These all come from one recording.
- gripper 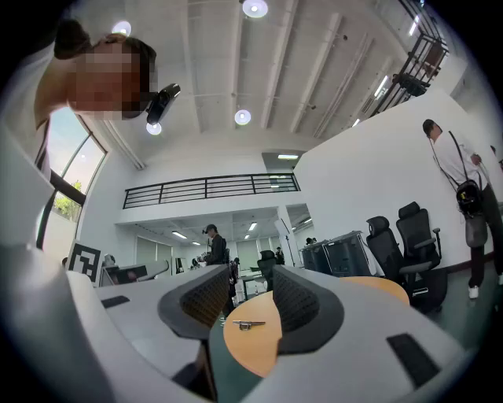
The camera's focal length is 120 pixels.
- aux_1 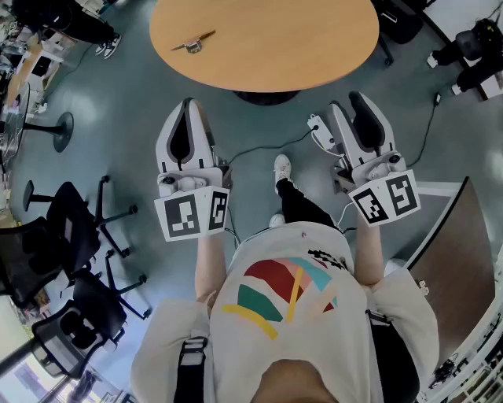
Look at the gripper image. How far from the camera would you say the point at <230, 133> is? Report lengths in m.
Somewhere near 4.53 m.
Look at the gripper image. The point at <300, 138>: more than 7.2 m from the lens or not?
no
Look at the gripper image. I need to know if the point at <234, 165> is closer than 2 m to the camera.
no
